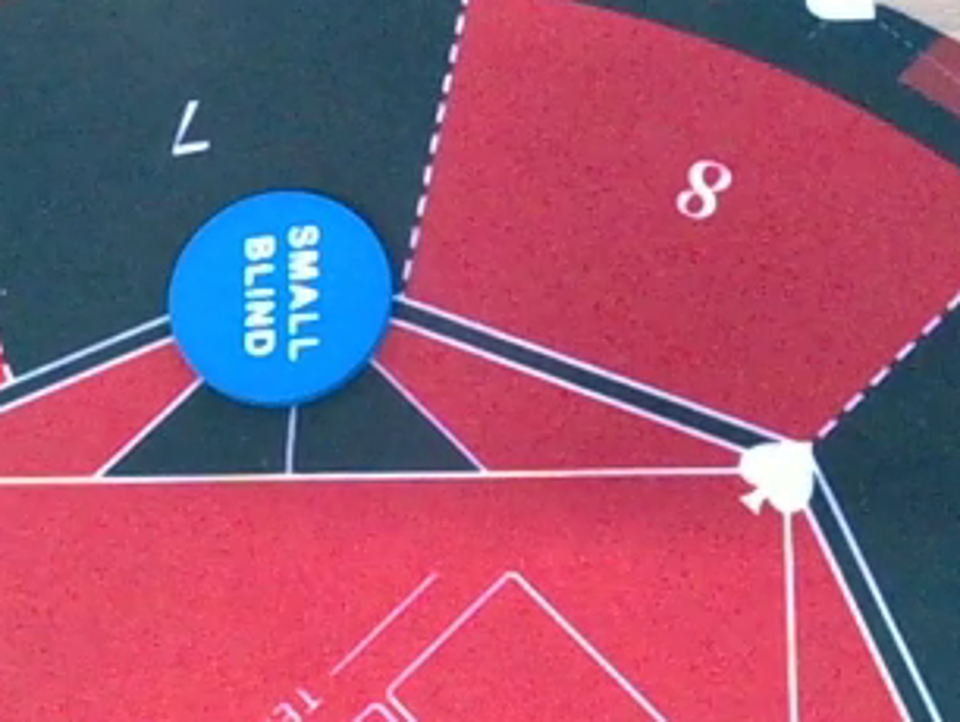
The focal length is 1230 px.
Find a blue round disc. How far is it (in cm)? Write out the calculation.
Location: (283, 280)
Edge pixels: (170, 299), (390, 299)
Size in the image = 390 − 170 = 220 px
Physical size ≈ 4.8 cm
Distance from the camera = focal length × physical size / size in the image = 1230 × 4.8 / 220 = 26.8 cm
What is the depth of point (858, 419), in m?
0.245
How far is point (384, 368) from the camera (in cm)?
25.9
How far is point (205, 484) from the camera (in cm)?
25.7
